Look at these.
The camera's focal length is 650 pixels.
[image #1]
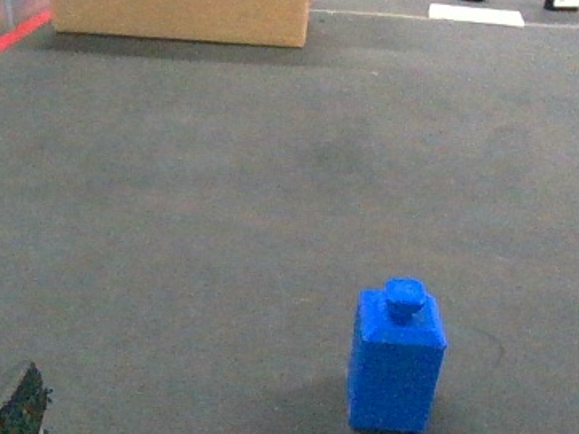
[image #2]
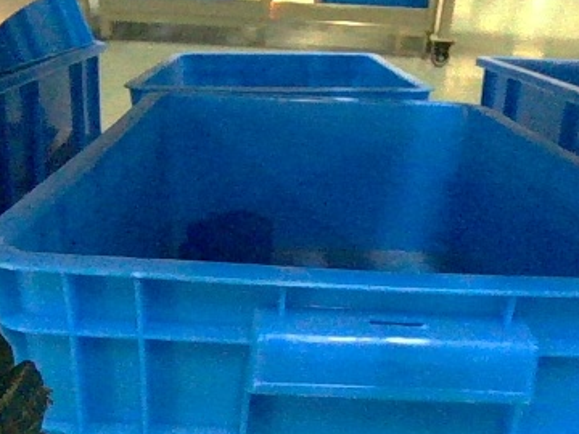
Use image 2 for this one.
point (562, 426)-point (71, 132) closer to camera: point (562, 426)
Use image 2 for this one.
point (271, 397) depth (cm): 25.3
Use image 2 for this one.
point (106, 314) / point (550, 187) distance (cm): 33.2
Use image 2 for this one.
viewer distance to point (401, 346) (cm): 22.9
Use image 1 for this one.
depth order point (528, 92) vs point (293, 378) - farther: point (528, 92)
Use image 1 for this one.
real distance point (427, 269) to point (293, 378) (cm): 18.0
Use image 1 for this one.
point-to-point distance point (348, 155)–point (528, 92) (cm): 42.1
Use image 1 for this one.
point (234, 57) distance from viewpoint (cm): 109.8
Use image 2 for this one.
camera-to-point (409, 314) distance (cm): 23.8
